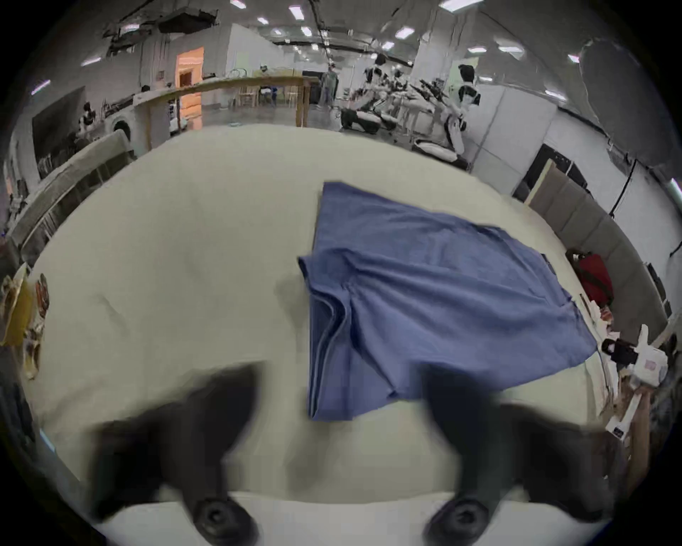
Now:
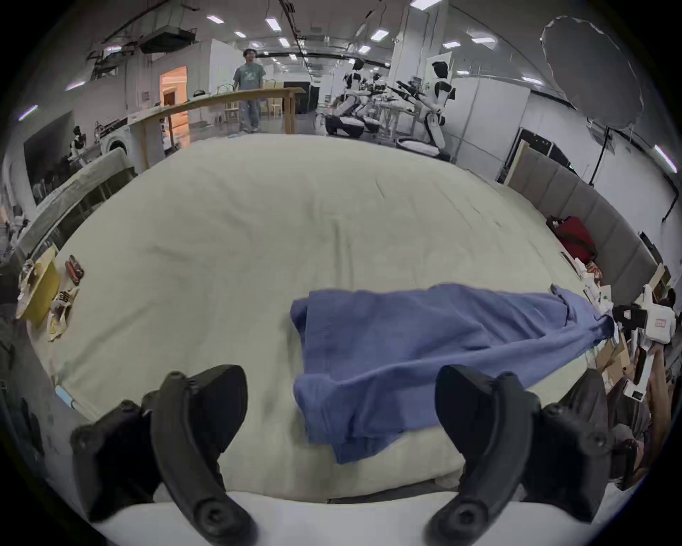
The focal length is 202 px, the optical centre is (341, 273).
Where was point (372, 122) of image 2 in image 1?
[389, 119]
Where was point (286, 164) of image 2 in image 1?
[280, 165]
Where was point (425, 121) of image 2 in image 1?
[445, 124]
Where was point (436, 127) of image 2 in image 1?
[457, 131]
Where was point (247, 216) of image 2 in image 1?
[207, 254]
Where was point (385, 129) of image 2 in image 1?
[403, 127]
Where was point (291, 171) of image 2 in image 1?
[282, 178]
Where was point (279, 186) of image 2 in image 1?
[260, 202]
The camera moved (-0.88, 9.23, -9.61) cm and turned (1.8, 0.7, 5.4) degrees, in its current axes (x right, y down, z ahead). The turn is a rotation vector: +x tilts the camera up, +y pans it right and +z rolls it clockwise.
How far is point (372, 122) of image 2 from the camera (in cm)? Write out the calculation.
Same point in image 1: (389, 119)
Lens distortion: too large to triangulate
Depth ≈ 367.9 cm
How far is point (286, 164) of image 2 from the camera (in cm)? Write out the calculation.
Same point in image 1: (280, 165)
Lens distortion: too large to triangulate
Depth ≈ 49.9 cm
